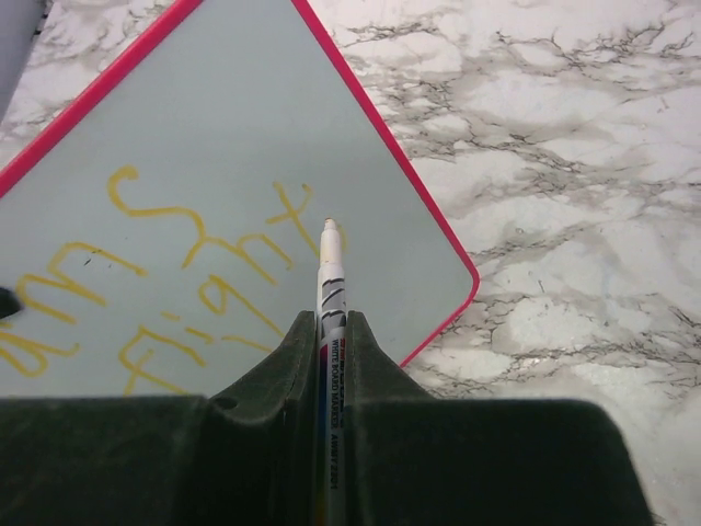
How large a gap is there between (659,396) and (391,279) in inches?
8.87

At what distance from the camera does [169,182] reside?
0.197 metres

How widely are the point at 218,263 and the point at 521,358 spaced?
0.255 metres

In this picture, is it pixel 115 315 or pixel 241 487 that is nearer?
pixel 241 487

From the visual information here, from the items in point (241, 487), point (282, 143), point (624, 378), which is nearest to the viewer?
point (241, 487)

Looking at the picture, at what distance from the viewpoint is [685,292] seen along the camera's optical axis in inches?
13.19

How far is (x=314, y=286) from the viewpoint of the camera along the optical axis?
267mm

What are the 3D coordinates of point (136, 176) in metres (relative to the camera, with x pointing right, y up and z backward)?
(-0.097, 0.039, -0.190)

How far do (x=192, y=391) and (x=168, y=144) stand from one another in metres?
0.155

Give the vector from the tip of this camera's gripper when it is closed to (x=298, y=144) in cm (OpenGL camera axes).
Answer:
(-2.2, 8.0, -6.7)

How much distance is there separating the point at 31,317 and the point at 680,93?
0.507 metres

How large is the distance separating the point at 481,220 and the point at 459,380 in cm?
14.3

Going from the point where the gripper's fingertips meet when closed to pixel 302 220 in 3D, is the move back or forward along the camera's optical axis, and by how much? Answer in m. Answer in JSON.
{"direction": "forward", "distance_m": 0.091}

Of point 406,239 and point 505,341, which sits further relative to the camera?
point 505,341

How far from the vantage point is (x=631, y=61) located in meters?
0.395

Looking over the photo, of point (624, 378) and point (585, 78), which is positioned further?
point (585, 78)

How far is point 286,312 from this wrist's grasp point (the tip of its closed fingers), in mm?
125

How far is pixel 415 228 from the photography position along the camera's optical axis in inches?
11.06

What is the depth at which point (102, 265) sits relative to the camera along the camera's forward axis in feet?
0.665

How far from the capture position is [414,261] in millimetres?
296

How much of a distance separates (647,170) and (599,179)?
0.127ft

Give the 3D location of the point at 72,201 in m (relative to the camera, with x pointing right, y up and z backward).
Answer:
(-0.121, 0.028, -0.184)

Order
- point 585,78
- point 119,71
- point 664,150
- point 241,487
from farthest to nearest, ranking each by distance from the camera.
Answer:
point 585,78 → point 664,150 → point 119,71 → point 241,487

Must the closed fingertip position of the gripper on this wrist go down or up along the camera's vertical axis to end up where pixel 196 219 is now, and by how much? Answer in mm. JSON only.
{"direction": "up", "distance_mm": 42}

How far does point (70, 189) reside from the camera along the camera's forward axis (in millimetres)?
181

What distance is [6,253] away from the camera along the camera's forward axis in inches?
7.14

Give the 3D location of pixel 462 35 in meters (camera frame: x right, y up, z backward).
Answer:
(0.114, 0.241, -0.447)
